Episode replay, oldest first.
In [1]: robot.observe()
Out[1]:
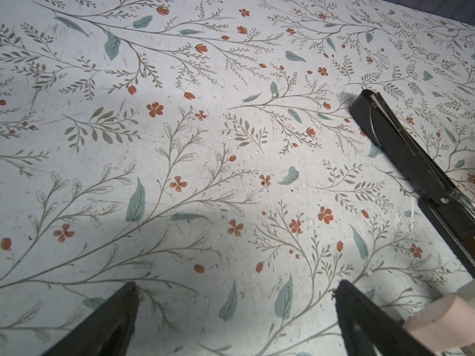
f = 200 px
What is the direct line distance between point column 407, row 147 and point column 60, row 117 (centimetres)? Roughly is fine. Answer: 35cm
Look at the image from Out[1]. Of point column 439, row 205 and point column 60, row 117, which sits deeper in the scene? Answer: point column 439, row 205
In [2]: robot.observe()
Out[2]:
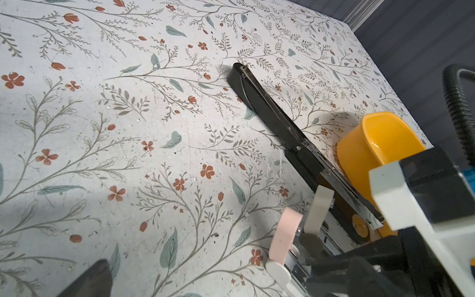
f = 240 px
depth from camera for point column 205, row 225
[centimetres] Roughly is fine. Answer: 24cm
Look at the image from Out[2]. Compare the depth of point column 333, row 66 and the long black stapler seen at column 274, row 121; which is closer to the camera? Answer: the long black stapler seen at column 274, row 121
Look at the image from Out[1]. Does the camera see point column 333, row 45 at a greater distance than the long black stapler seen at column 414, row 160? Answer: yes
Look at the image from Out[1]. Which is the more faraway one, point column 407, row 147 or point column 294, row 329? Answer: point column 407, row 147
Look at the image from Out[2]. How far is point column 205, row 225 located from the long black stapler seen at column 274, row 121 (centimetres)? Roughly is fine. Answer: 17cm
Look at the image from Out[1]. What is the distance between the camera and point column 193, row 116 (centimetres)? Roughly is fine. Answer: 21cm
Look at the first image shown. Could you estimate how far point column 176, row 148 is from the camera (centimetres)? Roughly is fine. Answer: 19cm
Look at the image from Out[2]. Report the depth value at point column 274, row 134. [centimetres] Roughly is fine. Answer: 35cm
